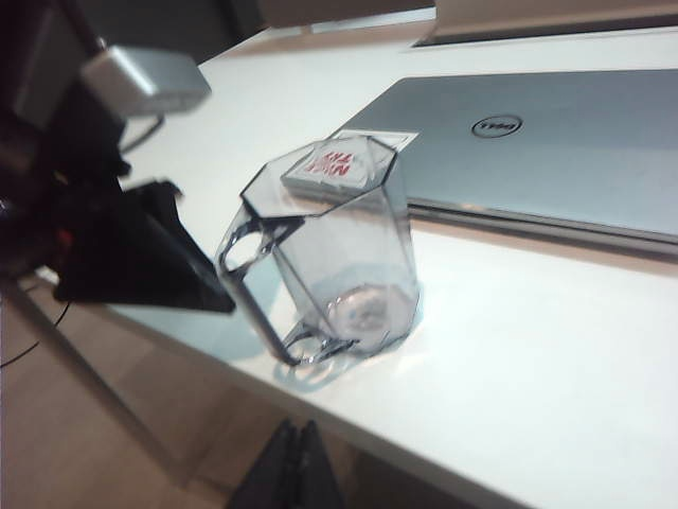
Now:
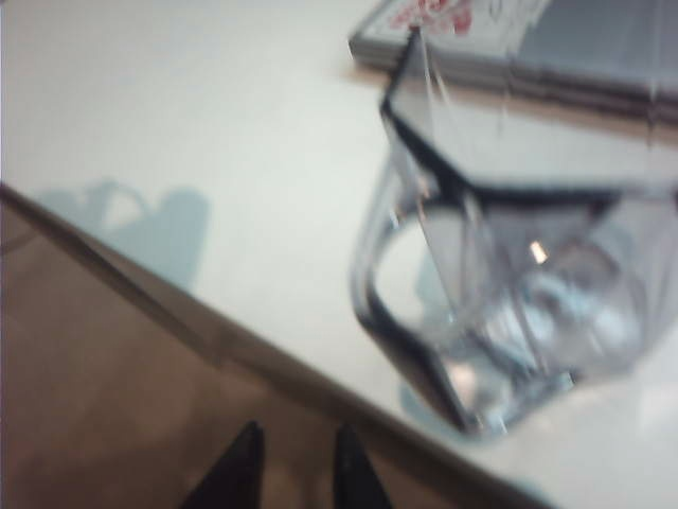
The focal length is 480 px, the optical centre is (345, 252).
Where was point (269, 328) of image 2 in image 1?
[203, 346]
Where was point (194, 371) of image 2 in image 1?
[161, 492]
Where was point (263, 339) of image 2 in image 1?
[198, 352]
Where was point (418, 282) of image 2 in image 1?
[297, 315]
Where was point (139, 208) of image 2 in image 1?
hidden
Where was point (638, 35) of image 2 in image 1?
[435, 179]
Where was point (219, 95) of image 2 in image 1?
[195, 217]
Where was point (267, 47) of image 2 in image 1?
[232, 187]
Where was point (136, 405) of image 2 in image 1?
out of view
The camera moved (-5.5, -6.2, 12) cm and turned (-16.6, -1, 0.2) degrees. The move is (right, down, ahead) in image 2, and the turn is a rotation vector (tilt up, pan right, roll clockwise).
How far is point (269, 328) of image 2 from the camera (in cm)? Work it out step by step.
Same point in image 1: (203, 346)
Lens distortion: small
With the camera's turn undone = (203, 346) rotated by (16.6, 1, -0.2) degrees = (214, 206)
Parallax in y = 206 - 328 = -122 px
Pixels from centre = 206 - 252 = -46 px
Depth = (focal length * move down - pixels from centre * move ahead) / parallax = (480 * (-6.2) - (-46) * 12) / (-122) = (-2976 - (-552)) / (-122) = -2424 / (-122) = 19.9 cm
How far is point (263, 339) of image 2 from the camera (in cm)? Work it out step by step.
Same point in image 1: (198, 352)
Lens distortion: small
With the camera's turn undone = (198, 352) rotated by (16.6, 1, -0.2) degrees = (210, 212)
Parallax in y = 212 - 339 = -127 px
Pixels from centre = 212 - 252 = -40 px
Depth = (focal length * move down - pixels from centre * move ahead) / parallax = (480 * (-6.2) - (-40) * 12) / (-127) = (-2976 - (-480)) / (-127) = -2496 / (-127) = 19.7 cm
